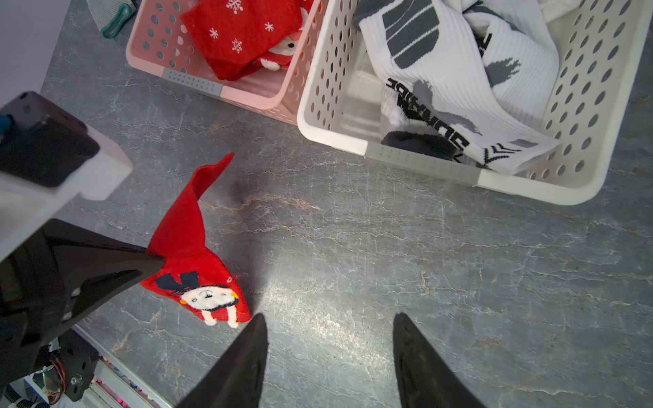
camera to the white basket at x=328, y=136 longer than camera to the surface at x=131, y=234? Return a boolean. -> false
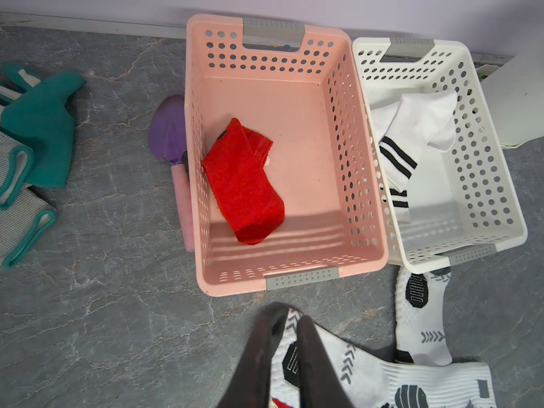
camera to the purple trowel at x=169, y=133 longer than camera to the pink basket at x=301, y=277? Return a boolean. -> true
